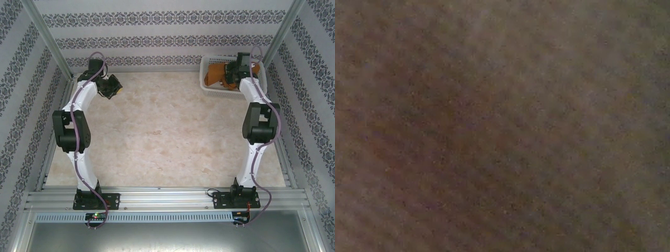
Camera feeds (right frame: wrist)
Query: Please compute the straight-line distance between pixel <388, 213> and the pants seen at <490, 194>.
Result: Taking depth into account, pixel <388, 213> and the pants seen at <490, 194> are 1.2cm apart.
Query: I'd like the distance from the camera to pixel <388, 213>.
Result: In this image, the depth of pixel <388, 213> is roughly 5.3cm.
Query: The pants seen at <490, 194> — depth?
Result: The distance between the camera and the pants seen at <490, 194> comes out to 5.5cm.
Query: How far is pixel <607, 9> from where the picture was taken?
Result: The image puts pixel <607, 9> at a depth of 5.2cm.
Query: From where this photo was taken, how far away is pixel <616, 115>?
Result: The estimated depth of pixel <616, 115> from the camera is 5.5cm.
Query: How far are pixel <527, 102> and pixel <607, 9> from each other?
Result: The distance from pixel <527, 102> to pixel <607, 9> is 1.2cm.
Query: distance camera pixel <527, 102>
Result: Along the camera's viewing axis, pixel <527, 102> is 5.4cm out.
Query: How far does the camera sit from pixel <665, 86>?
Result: The distance from the camera to pixel <665, 86> is 5.4cm.
